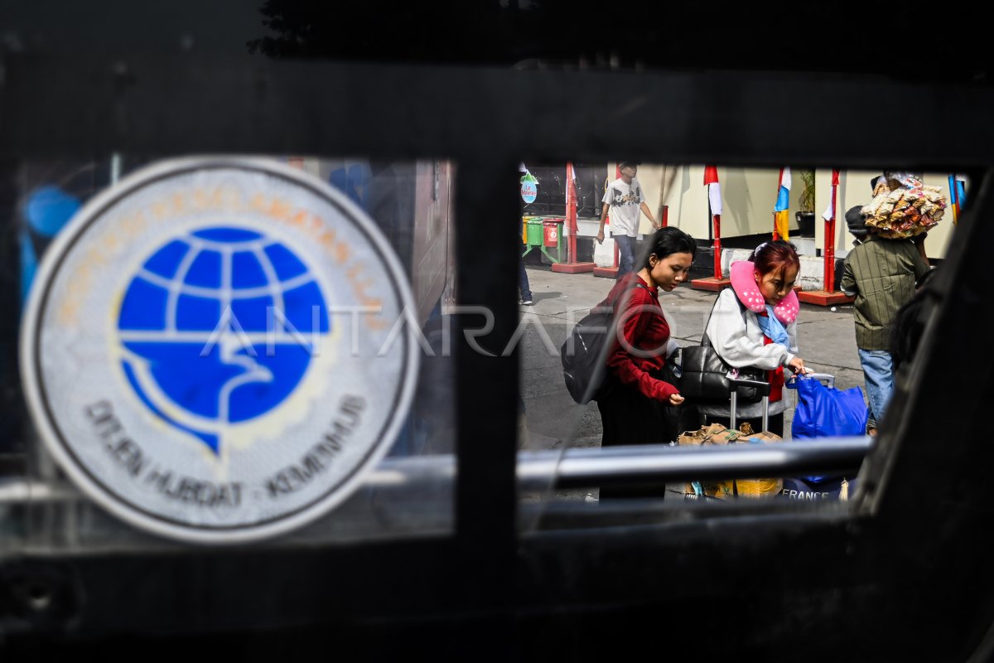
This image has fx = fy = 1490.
Measure the straight-line distance from the spot at (66, 98) to the black backpack at (590, 353). Answer: Around 5.6 ft, point to point.
Can you tell how far the spot at (267, 352) is from the camera? Answer: Maybe 10.8 ft.
Determine the distance from the spot at (267, 352) to the spot at (559, 1). Answer: Roughly 3.3 ft in a straight line.
Which one is more in the foreground, the spot at (559, 1) or the black backpack? Answer: The spot at (559, 1) is closest.
the depth at the spot at (66, 98)? Answer: Approximately 10.5 ft.
What's the distance from my viewpoint to the spot at (932, 55)? Answer: 11.2 ft or so.
